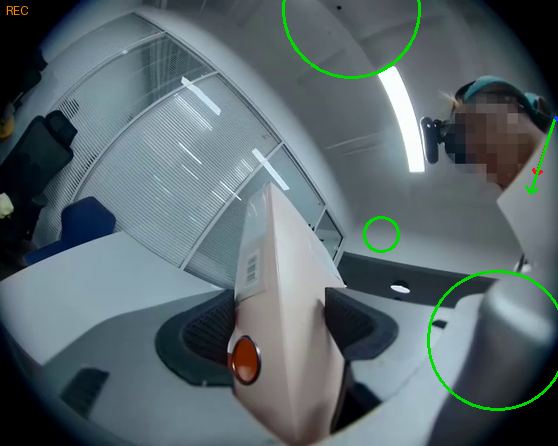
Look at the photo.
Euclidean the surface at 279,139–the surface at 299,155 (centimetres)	33
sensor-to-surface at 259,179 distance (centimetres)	128
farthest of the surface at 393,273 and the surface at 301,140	surface at 393,273
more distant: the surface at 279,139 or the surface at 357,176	surface at 357,176
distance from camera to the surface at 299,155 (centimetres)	153
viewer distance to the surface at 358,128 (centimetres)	162
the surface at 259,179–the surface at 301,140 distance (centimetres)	84
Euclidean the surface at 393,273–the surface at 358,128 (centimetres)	372
